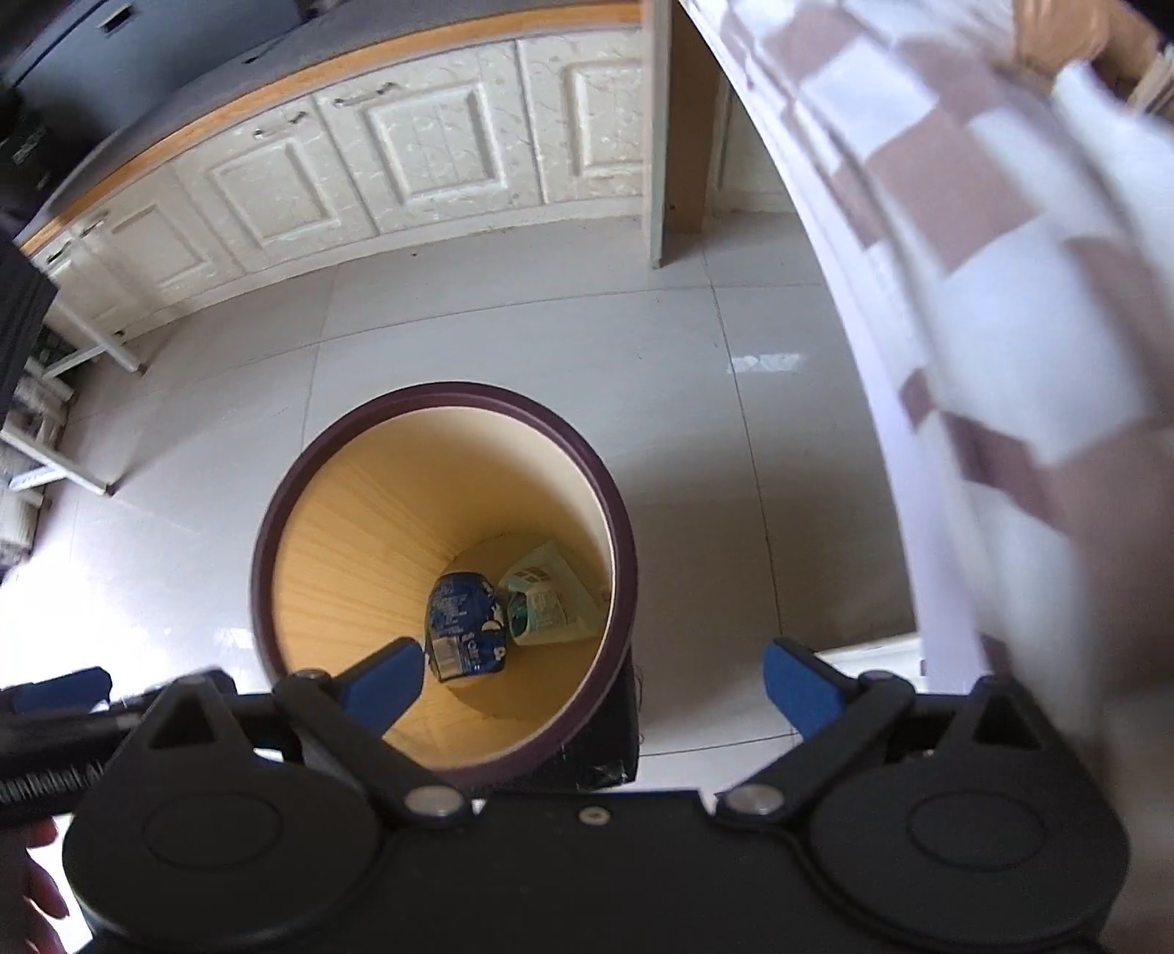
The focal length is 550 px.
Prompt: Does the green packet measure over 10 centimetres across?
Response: no

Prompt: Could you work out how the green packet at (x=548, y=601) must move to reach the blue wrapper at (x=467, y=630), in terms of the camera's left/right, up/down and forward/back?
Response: left: 7.7 centimetres; down: 3.0 centimetres; forward: 0.1 centimetres

